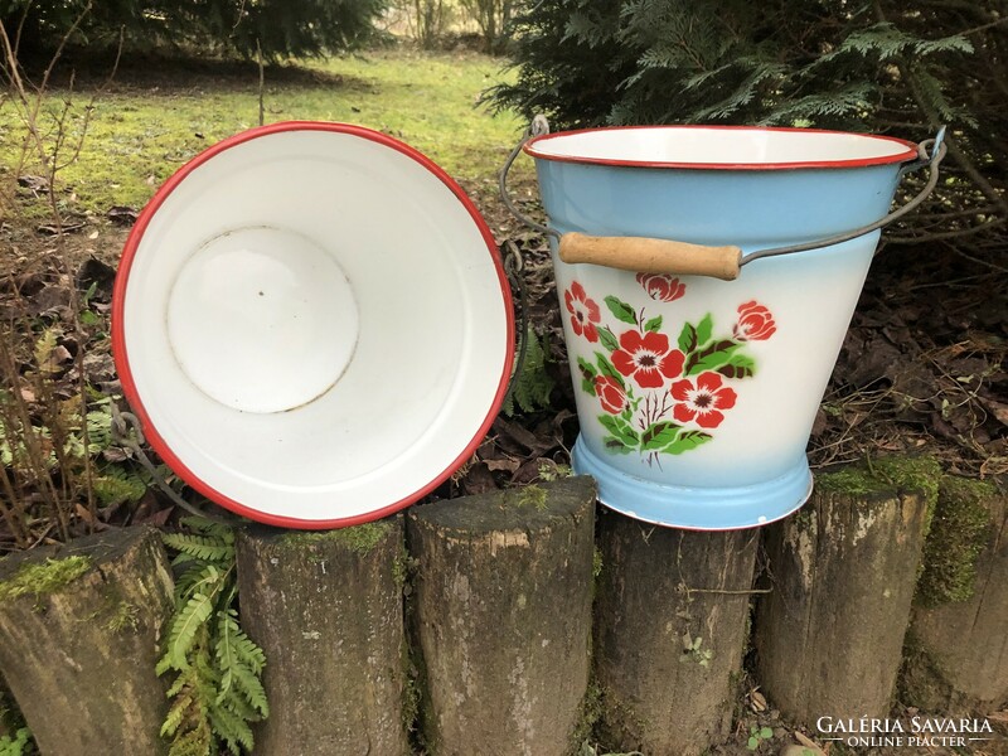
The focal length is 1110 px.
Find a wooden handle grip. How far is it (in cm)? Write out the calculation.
Location: (652, 256)
Endpoints: (560, 246), (740, 265)
Size in the image = √((740 − 560)² + (265 − 246)²) = 181 px
Physical size ≈ 11.6 cm
Depth = focal length × physical size / size in the image = 1110 × 11.6 / 181 = 71.1 cm
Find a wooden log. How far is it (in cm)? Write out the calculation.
Location: (843, 591)
Endpoints: (800, 722), (883, 463)
Size in the image = √((883 − 800)² + (722 − 463)²) = 272 px
Physical size ≈ 22.5 cm
Depth = focal length × physical size / size in the image = 1110 × 22.5 / 272 = 91.8 cm
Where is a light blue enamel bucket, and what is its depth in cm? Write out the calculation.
Location: (710, 303)
Endpoints: (660, 522), (747, 129)
Size in the image = √((747 − 660)² + (522 − 129)²) = 403 px
Physical size ≈ 27.9 cm
Depth = focal length × physical size / size in the image = 1110 × 27.9 / 403 = 76.8 cm
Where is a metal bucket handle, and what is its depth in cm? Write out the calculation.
Location: (696, 252)
Endpoints: (522, 222), (930, 192)
Size in the image = √((930 − 522)² + (222 − 192)²) = 409 px
Physical size ≈ 26.2 cm
Depth = focal length × physical size / size in the image = 1110 × 26.2 / 409 = 71.1 cm
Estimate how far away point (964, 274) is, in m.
1.211
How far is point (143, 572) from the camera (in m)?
0.763
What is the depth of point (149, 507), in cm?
84.2
